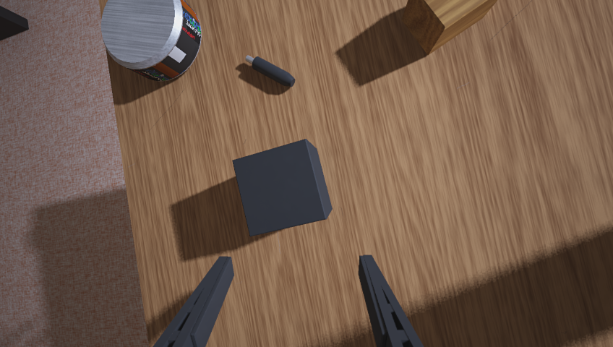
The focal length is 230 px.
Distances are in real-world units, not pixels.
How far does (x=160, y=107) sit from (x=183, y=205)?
10.5 centimetres

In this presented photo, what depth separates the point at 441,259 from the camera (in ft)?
0.628

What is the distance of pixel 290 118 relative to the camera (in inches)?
8.55

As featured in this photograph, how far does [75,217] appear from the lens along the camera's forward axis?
1.078m

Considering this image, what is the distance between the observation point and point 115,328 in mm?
1026

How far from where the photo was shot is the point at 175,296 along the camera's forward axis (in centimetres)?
23.4

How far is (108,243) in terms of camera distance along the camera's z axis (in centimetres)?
104.2

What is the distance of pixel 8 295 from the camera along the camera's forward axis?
1.140 metres

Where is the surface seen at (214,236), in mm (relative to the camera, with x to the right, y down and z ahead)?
(-90, 62, 228)

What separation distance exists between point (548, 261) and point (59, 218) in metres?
1.628

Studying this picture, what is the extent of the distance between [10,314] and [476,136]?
77.50 inches

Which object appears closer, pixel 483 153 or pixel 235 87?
pixel 483 153

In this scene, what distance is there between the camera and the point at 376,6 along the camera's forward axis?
20.5 cm

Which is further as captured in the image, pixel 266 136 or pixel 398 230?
pixel 266 136

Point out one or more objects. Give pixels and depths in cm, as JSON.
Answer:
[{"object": "plug", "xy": [271, 71], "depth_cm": 20.9}, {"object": "can", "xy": [152, 36], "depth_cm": 20.5}, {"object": "cube", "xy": [282, 187], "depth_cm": 15.9}, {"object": "block", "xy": [442, 19], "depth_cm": 16.2}]

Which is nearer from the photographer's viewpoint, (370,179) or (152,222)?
(370,179)

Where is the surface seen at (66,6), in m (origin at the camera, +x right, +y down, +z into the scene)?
(-1.147, -0.799, 1.118)

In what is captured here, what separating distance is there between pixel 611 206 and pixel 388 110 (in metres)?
0.174
